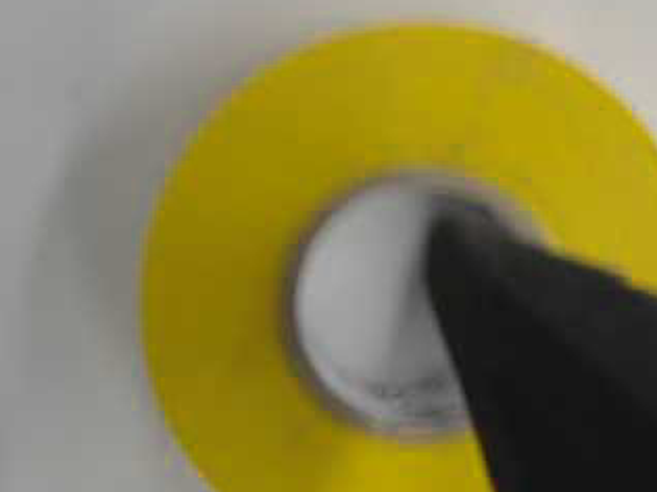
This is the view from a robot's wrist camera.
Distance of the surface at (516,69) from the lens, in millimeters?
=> It's roughly 174 mm from the lens.
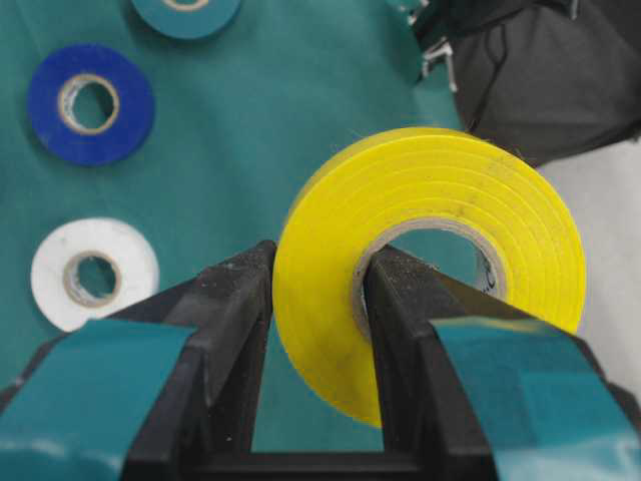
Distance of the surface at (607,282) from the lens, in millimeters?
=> It's roughly 1227 mm from the lens.
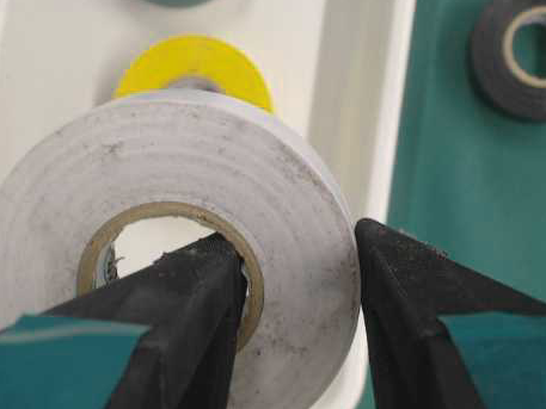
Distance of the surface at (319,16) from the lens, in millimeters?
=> It's roughly 376 mm from the lens.
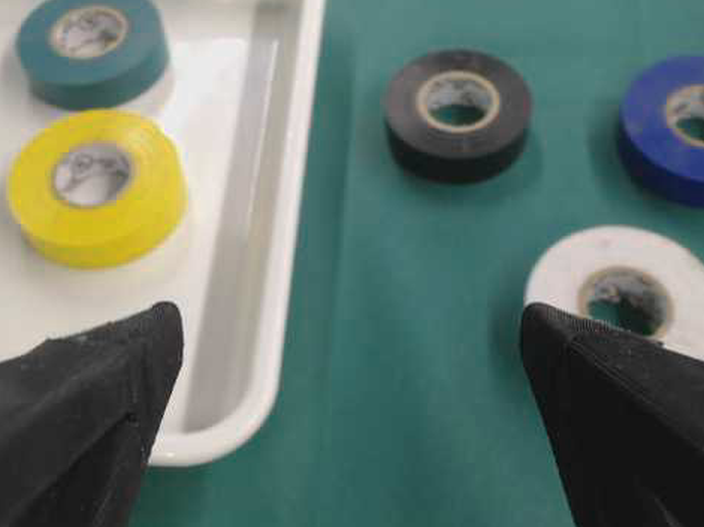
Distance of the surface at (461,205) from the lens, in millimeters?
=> It's roughly 429 mm from the lens.
